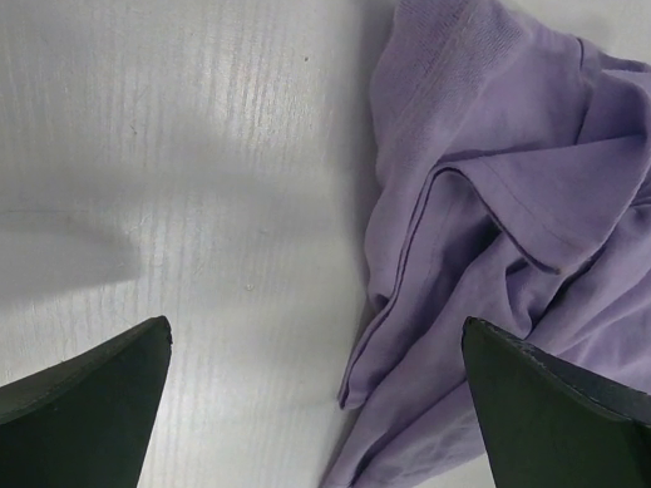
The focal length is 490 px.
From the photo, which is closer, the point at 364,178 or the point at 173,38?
the point at 173,38

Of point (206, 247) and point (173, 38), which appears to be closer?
point (173, 38)

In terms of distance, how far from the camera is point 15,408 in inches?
3.09

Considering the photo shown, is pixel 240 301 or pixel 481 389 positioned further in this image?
pixel 240 301

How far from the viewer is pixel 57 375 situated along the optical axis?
0.10 meters

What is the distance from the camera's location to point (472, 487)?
367 mm

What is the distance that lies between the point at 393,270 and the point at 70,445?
0.449 feet

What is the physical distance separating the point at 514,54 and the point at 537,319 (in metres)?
0.12

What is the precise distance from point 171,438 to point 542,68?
21.1cm

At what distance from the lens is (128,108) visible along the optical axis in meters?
0.14

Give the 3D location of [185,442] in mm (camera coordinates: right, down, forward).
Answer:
(-60, 84, 204)

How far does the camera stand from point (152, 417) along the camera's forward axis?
131 millimetres

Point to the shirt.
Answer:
(518, 215)

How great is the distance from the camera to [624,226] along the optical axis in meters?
0.21

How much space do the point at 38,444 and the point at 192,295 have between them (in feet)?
0.33

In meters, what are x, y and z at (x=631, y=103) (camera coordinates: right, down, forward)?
(0.112, -0.052, 0.186)

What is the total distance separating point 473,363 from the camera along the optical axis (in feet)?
0.46

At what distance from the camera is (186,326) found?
18.1cm
